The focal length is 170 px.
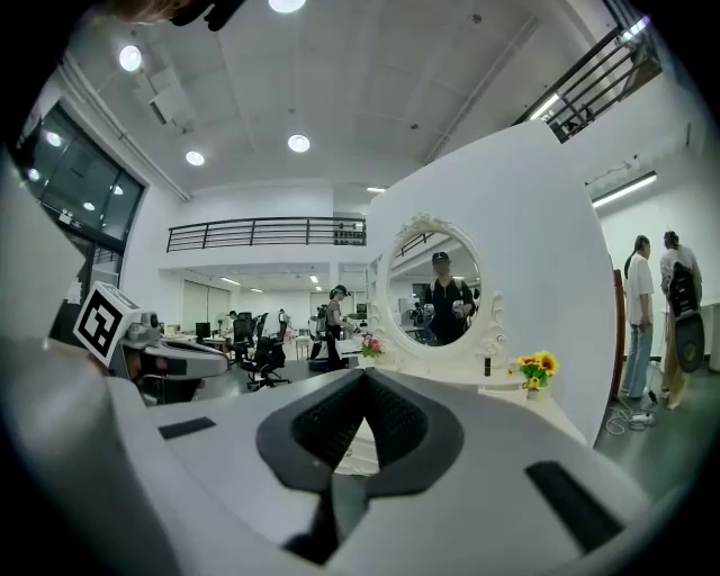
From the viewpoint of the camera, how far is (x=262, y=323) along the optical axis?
8.010 feet

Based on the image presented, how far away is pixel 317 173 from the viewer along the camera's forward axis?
4.446 meters

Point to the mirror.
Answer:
(441,286)

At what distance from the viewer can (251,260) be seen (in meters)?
3.892

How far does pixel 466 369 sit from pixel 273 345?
241.0 cm

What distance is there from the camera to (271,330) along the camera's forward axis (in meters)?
2.415

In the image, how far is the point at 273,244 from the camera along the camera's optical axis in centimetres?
403.8

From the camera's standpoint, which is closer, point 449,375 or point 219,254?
point 449,375

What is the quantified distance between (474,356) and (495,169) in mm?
1060

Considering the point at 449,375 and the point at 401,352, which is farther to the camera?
the point at 401,352

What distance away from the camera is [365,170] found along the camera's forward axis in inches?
184.69

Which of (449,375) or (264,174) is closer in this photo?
(449,375)

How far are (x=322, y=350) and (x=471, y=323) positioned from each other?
243.0 centimetres

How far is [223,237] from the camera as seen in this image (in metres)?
3.758

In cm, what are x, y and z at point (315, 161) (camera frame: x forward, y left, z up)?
(414.0, 133.8, 354.7)

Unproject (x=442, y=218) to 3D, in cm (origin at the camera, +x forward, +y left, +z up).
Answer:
(74.2, -38.4, 32.1)

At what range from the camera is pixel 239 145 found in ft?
10.881

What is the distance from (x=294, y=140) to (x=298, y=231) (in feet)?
7.880
